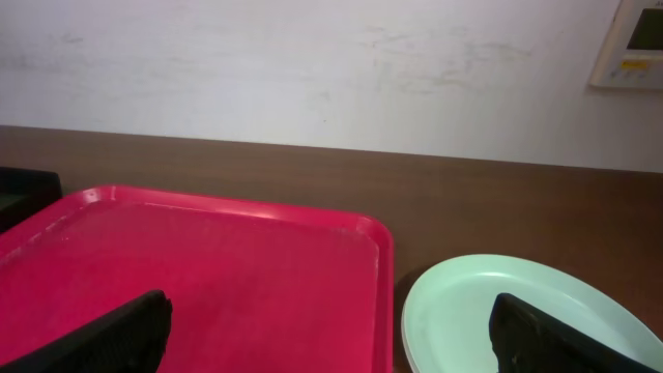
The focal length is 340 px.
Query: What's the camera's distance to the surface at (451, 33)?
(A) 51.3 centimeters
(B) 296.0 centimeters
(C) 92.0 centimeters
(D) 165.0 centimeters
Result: (A)
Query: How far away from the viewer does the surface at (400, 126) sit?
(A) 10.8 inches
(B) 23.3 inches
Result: (B)
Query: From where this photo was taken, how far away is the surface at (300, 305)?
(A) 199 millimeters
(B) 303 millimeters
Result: (B)
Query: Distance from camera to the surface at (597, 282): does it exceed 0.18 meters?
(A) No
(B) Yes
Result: (B)
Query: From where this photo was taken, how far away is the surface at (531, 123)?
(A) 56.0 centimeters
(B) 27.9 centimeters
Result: (A)
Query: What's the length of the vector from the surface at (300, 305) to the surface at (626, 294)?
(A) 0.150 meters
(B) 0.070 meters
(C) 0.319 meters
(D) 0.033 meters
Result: (C)
